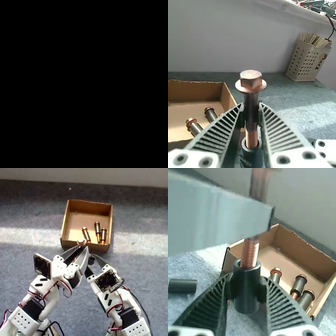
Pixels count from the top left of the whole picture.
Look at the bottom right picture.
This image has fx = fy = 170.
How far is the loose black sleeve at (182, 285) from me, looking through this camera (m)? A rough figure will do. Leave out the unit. 0.22
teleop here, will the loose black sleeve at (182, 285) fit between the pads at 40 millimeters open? Yes.
